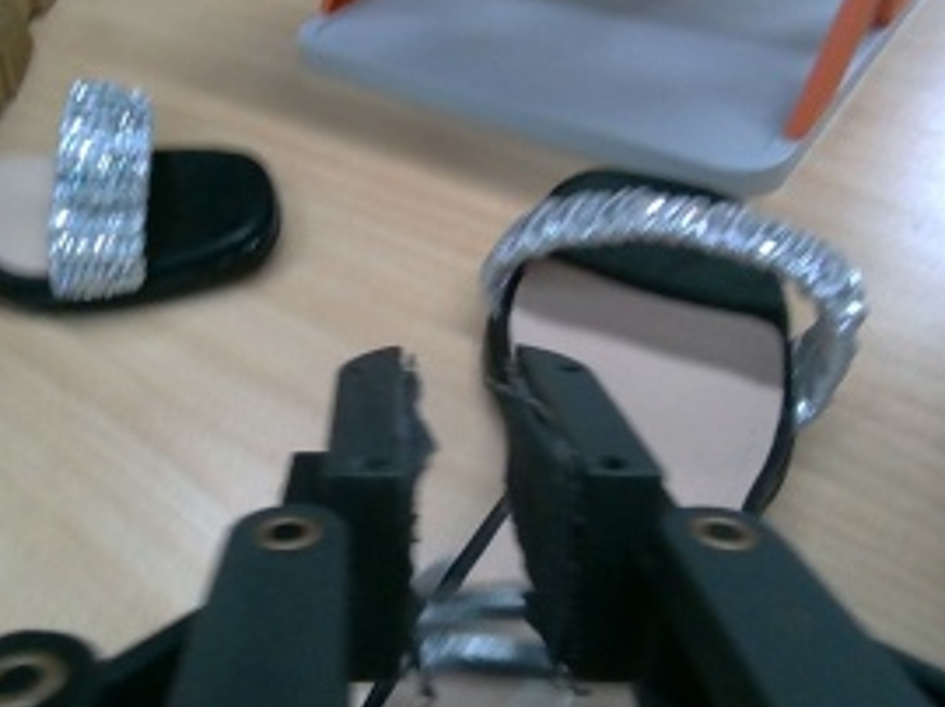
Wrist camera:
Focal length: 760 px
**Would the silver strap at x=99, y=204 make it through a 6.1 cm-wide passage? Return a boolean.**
true

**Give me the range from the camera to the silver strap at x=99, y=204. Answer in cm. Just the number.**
24.8

